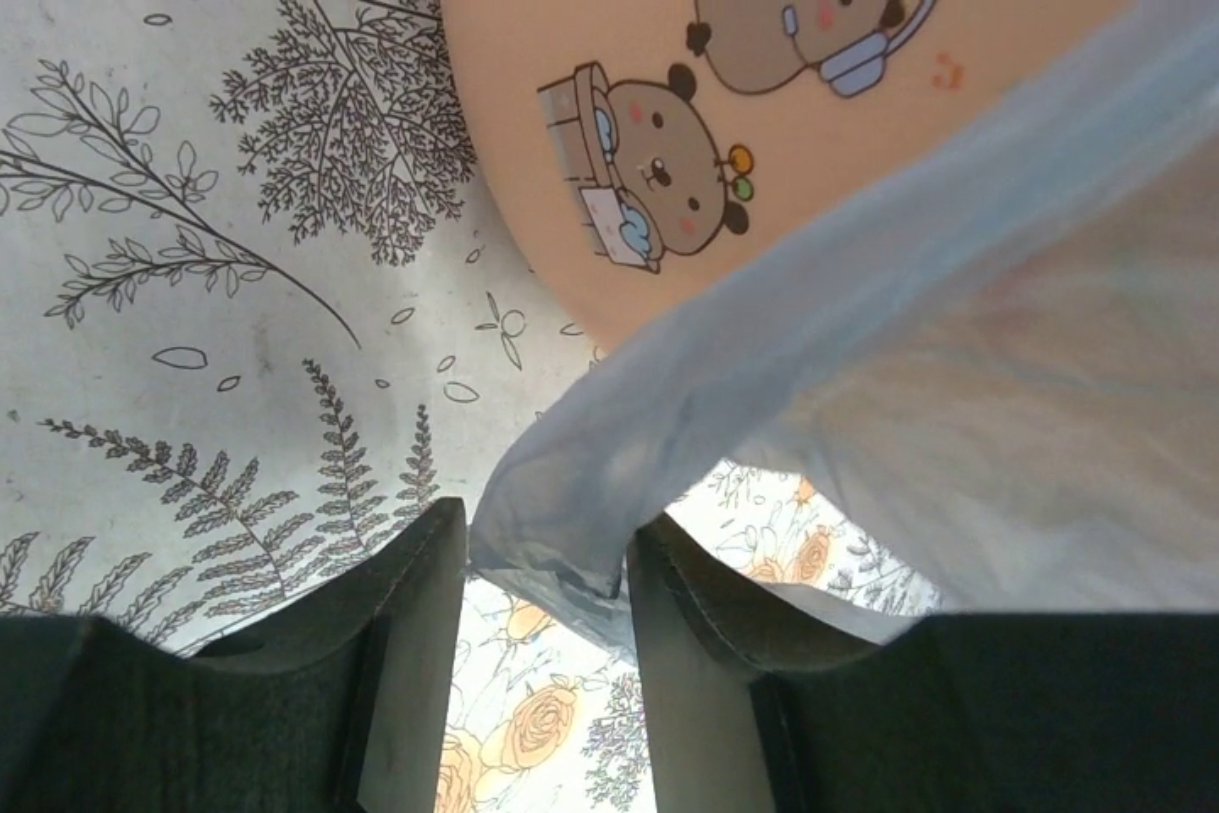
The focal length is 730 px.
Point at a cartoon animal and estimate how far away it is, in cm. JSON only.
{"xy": [662, 193], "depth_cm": 12.2}
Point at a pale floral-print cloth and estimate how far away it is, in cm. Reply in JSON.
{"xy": [209, 342], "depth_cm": 12.8}
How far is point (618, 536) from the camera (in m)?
0.137
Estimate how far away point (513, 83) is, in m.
0.133
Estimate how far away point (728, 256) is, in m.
0.120
